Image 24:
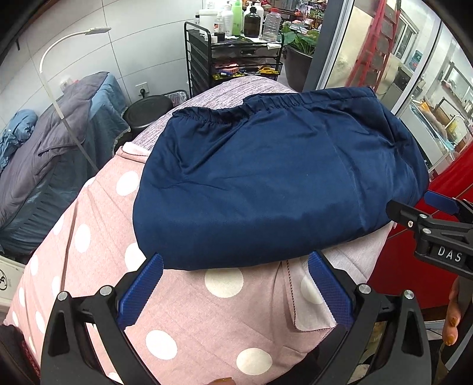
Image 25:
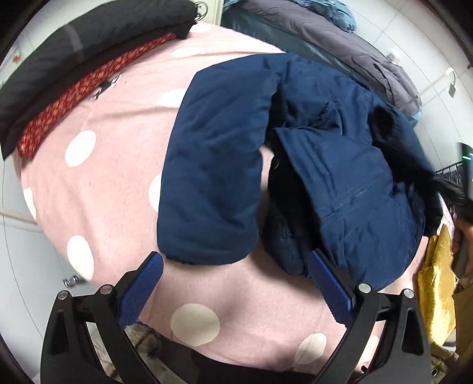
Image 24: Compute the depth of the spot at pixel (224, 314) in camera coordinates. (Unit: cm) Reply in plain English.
Seen from the camera, the spot at pixel (224, 314) lies at a depth of 28.3 centimetres.
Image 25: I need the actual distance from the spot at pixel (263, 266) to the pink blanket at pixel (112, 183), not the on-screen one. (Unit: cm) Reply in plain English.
The distance separating the spot at pixel (263, 266) and the pink blanket at pixel (112, 183) is roughly 24.7 centimetres.
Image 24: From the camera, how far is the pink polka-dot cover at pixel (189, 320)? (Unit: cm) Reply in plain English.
Seen from the camera, the pink polka-dot cover at pixel (189, 320) lies at a depth of 27.6 centimetres.
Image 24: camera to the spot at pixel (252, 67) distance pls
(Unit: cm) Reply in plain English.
Seen from the camera, the spot at pixel (252, 67) lies at a depth of 60.6 centimetres.
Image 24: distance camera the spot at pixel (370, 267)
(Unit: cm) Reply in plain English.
The depth of the spot at pixel (370, 267) is 27.7 centimetres.
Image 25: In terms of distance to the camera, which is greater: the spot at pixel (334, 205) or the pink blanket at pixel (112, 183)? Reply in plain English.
Comparing the spot at pixel (334, 205) with the pink blanket at pixel (112, 183), the object at greater depth is the pink blanket at pixel (112, 183).
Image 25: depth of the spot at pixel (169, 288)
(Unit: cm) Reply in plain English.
The camera is separated from the spot at pixel (169, 288) by 20.5 centimetres.
